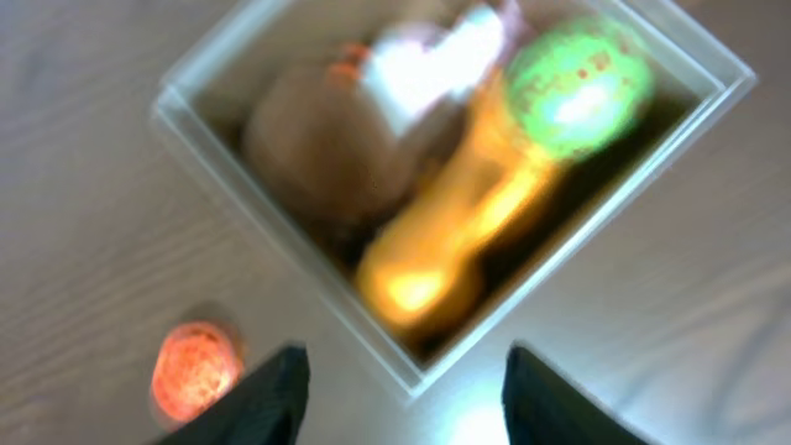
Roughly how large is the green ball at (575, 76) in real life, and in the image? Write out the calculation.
True span ≈ 5.7 cm
Edge pixels: (545, 34), (617, 135)
Span in pixels = √((617 − 545)² + (135 − 34)²) = 124 px
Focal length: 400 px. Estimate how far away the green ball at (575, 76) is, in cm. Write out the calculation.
Depth = focal length × true span / span in pixels = 400 × 5.7 / 124 = 18.4 cm
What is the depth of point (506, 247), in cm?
22.0
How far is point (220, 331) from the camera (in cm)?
28.0
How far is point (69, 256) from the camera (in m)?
0.298
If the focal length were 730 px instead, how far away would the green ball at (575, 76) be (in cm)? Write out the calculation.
Depth = focal length × true span / span in pixels = 730 × 5.7 / 124 = 33.6 cm
